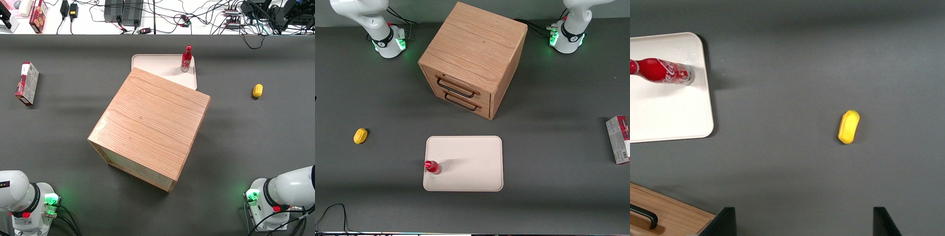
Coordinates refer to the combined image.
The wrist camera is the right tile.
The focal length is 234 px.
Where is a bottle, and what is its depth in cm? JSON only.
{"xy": [658, 70], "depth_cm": 47.7}
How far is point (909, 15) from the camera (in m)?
0.56
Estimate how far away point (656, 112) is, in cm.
61.1
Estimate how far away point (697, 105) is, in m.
0.60
